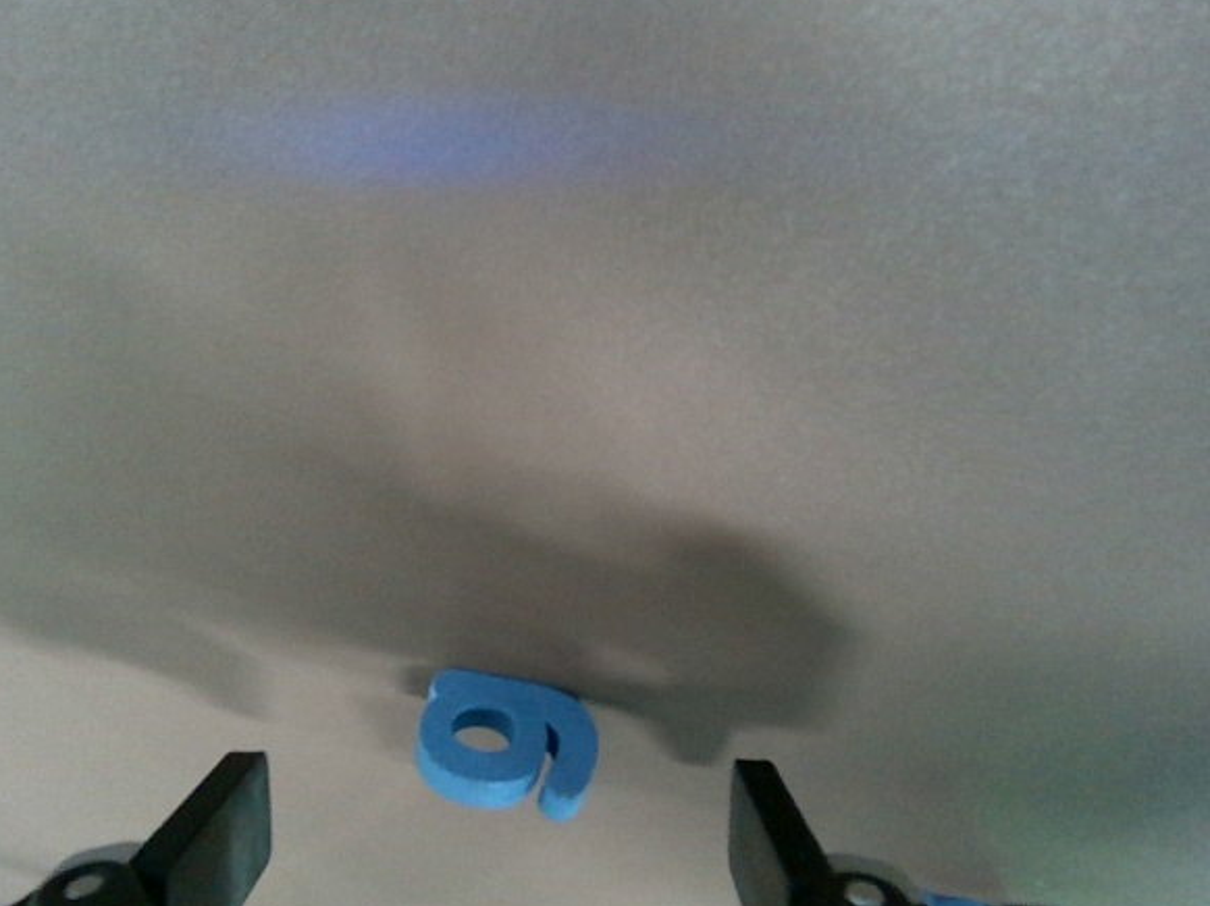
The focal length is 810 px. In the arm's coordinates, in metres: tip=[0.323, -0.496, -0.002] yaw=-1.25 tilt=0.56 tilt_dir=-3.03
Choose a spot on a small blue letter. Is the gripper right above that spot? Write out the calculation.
Small blue letter: pixel (541, 724)
Spot straight below the gripper: (507, 763)
Gap right in the picture ≈ 0.010 m
Gap up in the picture ≈ 0.026 m
Picture right, in the arm's axes = (cos(yaw), sin(yaw)) = (cos(-1.25), sin(-1.25)) = (0.315, -0.949)
Picture up, in the arm's axes = (-sin(yaw), cos(yaw)) = (0.949, 0.315)
Move = gap right * picture right + gap up * picture up = 0.010 * (0.315, -0.949) + 0.026 * (0.949, 0.315) = (0.028, -0.001) m
New position = tip + move = (0.323, -0.496) + (0.028, -0.001) = (0.351, -0.497) m
Distance to move = sqrt(0.028^2 + (-0.001)^2) = 0.028 m
Lined up (within 0.02 m)? 0.028 >= 0.02, so no
